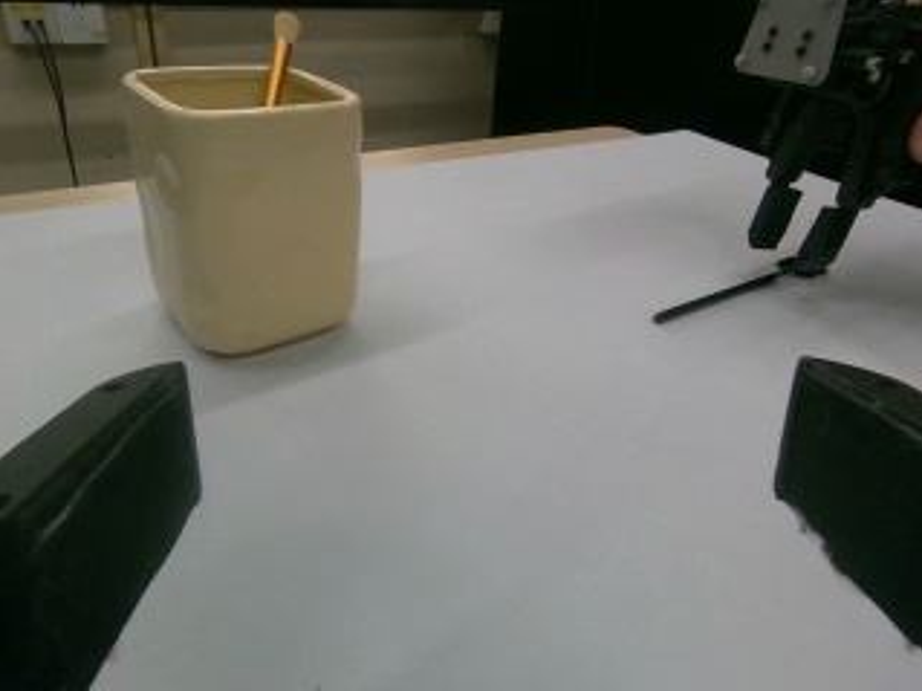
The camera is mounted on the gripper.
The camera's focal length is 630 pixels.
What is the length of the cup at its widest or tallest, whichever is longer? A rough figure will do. 0.14 m
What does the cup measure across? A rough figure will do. 0.09 m
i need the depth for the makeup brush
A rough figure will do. 0.29 m
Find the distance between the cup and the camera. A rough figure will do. 0.24 m
